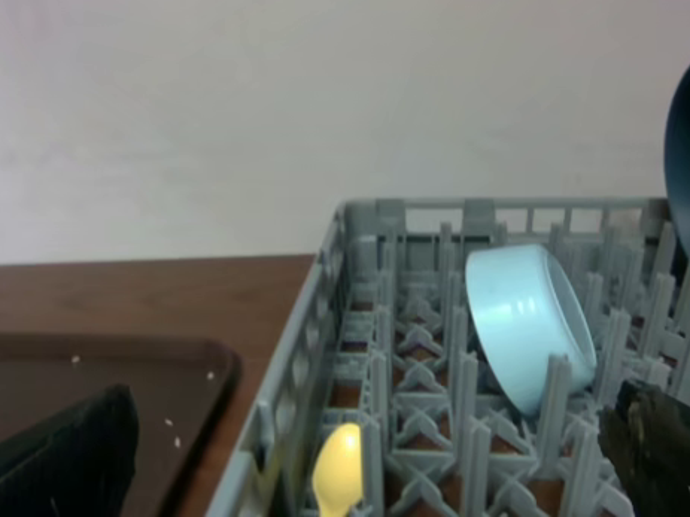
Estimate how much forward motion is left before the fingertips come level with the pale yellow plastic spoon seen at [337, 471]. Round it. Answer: 0.12 metres.
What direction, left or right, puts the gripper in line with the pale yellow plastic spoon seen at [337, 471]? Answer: Left.
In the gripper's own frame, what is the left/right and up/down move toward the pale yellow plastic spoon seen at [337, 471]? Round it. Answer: Left by 0.02 metres; down by 0.16 metres.
